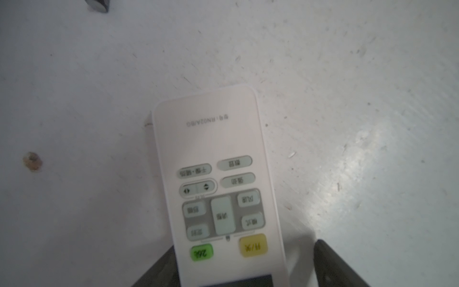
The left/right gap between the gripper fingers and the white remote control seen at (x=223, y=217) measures 0.4 inches to the left.
